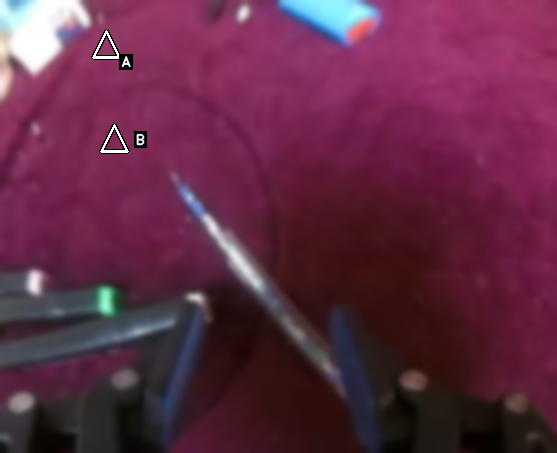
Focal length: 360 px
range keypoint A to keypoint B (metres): 0.12
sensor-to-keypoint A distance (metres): 0.25
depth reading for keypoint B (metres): 0.20
